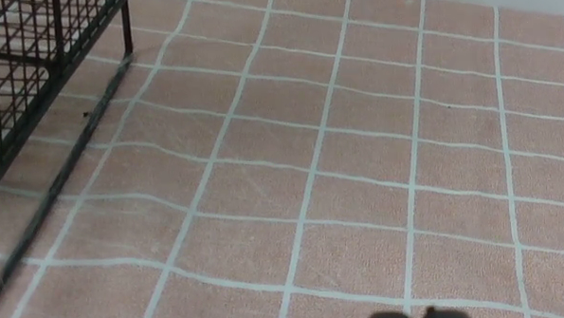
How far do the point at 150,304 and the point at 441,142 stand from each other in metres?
0.179

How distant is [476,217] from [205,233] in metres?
0.124

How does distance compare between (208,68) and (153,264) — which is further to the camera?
(208,68)

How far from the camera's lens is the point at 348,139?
44.2 centimetres

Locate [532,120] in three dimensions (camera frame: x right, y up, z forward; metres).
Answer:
(0.139, 0.022, 0.466)

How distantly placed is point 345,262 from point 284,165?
7.2cm

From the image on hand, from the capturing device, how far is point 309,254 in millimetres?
368

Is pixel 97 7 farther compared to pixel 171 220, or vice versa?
pixel 97 7

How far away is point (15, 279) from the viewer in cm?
35.0

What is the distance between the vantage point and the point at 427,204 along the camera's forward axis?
401 millimetres

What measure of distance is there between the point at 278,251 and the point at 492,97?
182 mm

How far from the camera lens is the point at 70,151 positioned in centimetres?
41.8

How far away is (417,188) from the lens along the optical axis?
0.410 metres

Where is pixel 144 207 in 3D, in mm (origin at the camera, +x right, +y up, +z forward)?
(-60, -21, 389)

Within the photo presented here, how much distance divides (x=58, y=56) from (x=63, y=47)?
0.042m

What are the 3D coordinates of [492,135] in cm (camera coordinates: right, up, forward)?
(11.2, 1.3, 45.1)

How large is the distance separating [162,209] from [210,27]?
17.3 cm

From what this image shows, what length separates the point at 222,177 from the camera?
0.409m

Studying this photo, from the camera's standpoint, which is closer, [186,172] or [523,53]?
[186,172]

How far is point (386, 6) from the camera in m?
0.567

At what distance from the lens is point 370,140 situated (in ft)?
1.447
